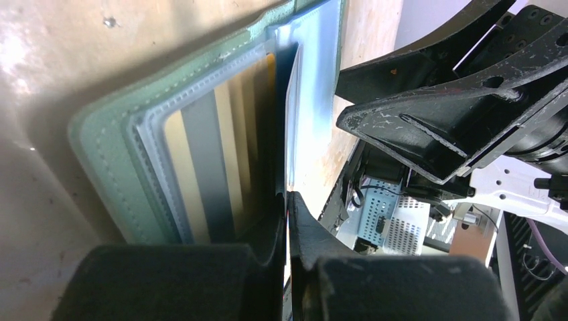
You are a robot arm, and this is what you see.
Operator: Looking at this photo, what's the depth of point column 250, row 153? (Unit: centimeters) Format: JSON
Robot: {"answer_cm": 11.4}
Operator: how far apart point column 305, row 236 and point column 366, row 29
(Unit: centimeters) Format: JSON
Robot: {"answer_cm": 26.4}
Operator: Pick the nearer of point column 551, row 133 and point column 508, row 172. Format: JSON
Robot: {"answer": "point column 551, row 133"}
